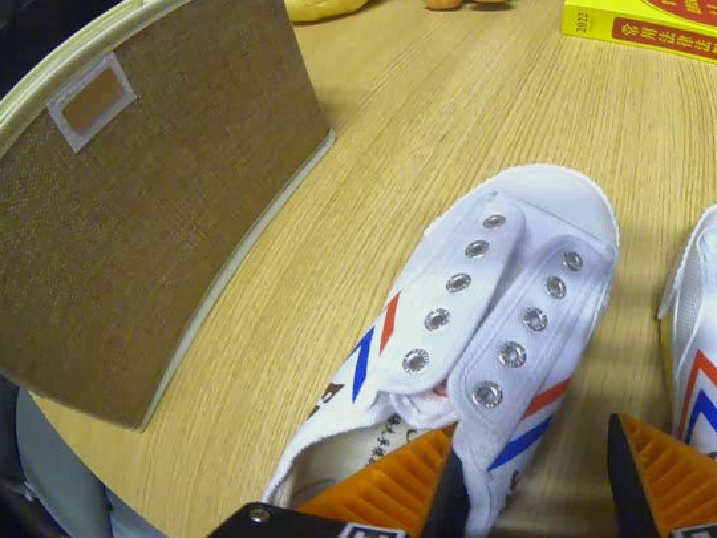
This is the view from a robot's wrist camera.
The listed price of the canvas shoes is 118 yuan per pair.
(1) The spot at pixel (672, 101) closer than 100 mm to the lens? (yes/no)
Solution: no
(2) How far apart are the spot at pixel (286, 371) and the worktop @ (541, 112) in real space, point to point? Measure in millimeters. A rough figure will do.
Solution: ~258 mm
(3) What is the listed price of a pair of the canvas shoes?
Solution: 118 yuan
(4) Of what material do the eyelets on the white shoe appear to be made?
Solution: The eyelets appear to be made of metal.
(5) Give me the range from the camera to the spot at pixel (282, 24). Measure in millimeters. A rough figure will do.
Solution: ~220 mm
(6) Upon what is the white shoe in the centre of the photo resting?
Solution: On a wooden table
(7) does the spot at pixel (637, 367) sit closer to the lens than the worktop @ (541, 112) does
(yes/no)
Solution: yes
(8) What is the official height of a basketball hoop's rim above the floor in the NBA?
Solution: 10 feet (about 3.05 metres)
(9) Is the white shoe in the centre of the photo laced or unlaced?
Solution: Unlaced
